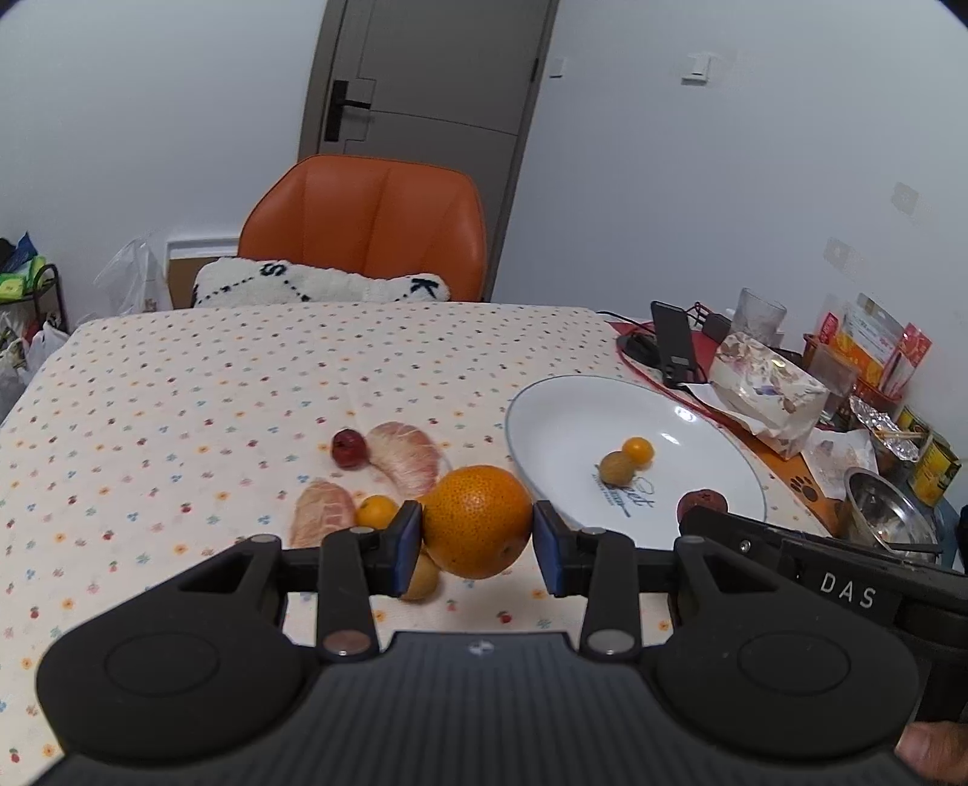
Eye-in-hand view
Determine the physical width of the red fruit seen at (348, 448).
About 25 mm.

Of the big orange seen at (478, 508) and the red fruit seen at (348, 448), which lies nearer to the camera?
The big orange.

